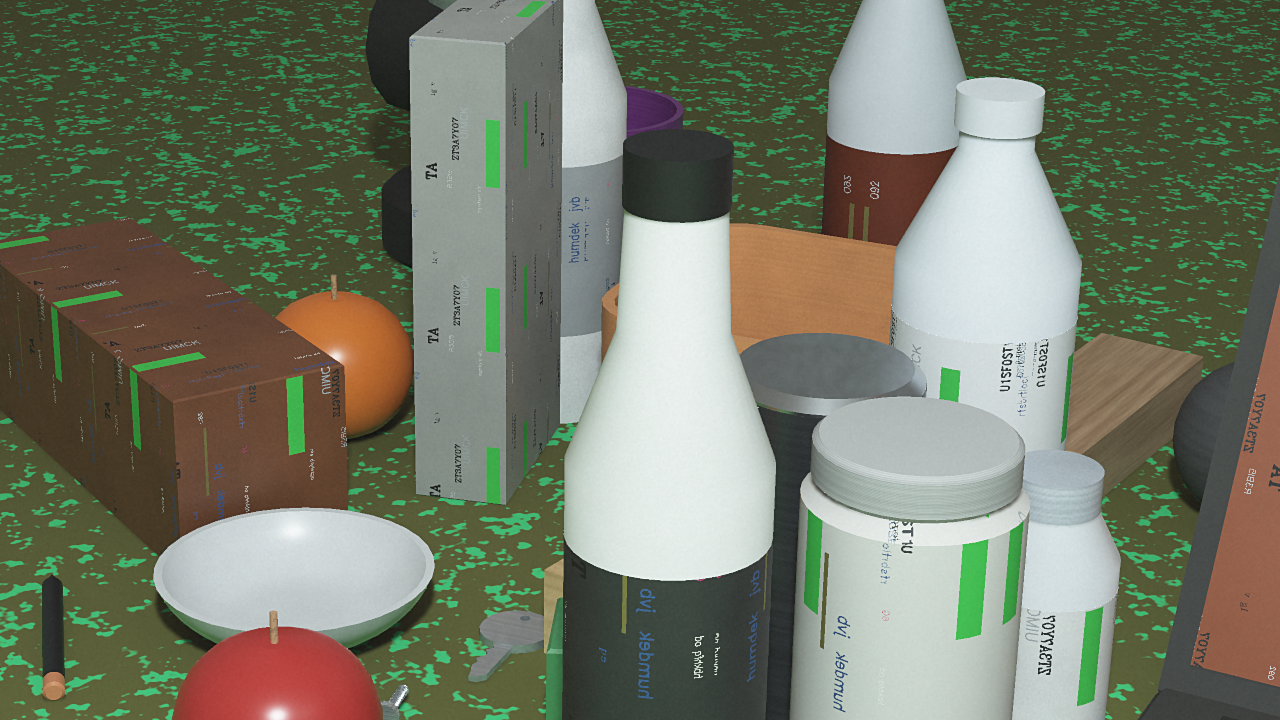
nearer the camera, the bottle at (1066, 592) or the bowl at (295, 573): The bottle.
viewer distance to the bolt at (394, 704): 85.0 cm.
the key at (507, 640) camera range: 89.9 cm.
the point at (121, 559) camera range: 96.0 cm.
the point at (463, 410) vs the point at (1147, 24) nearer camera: The point at (463, 410).
